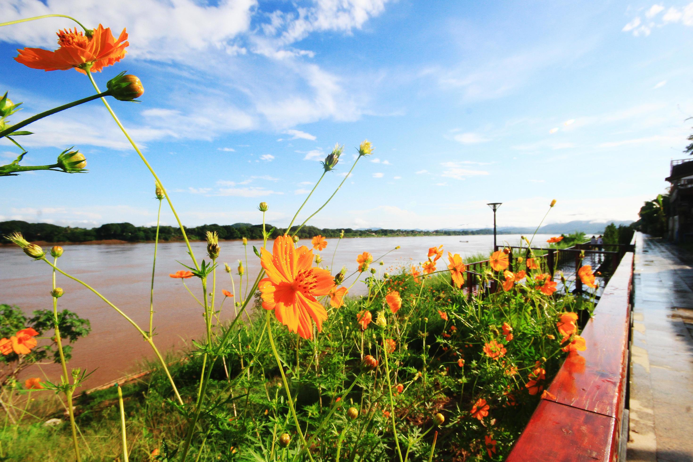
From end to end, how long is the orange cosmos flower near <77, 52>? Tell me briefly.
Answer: 2.0 in end to end.
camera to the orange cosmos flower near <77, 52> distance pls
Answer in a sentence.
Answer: The camera is 5.8 in from the orange cosmos flower near <77, 52>.
